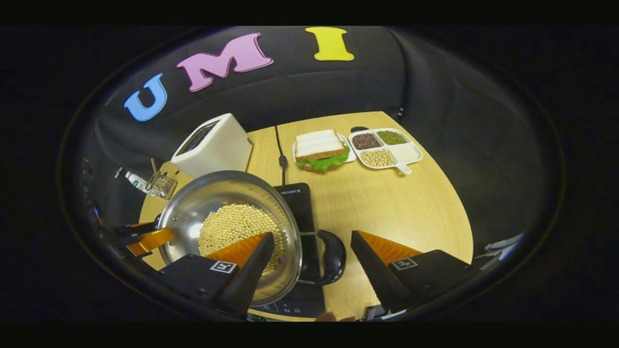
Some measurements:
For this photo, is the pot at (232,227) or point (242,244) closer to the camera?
point (242,244)
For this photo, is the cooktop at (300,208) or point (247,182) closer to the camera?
point (247,182)
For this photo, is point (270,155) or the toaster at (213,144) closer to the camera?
the toaster at (213,144)
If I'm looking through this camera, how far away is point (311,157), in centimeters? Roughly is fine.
about 29cm
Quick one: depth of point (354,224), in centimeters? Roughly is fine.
about 22cm
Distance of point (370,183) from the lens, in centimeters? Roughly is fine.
about 25cm
